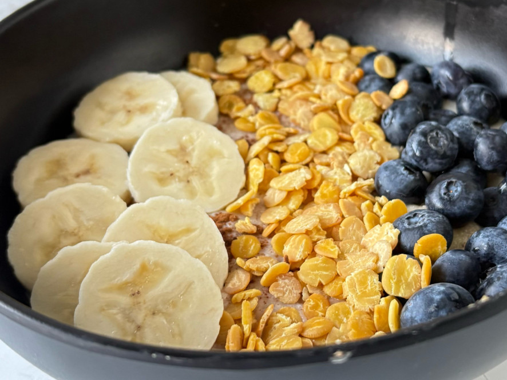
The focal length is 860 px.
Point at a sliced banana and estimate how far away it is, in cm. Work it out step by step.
Pixel: (150, 297)
Edge pixels: (81, 286), (223, 308)
Apparent span = sqrt((223 - 81)^2 + (308 - 286)^2) = 144 px
Physical span ≈ 3.2 cm
Distance = focal length * physical span / apparent span = 860 * 3.2 / 144 = 19.1 cm
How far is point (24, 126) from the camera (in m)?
0.240
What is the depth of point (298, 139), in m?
0.252
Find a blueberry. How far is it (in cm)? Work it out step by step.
Pixel: (434, 303)
Edge pixels: (400, 316), (467, 291)
Apparent span = sqrt((467 - 400)^2 + (316 - 291)^2) = 72 px
Physical span ≈ 1.6 cm
Distance = focal length * physical span / apparent span = 860 * 1.6 / 72 = 19.1 cm
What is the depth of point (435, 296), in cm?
19.1
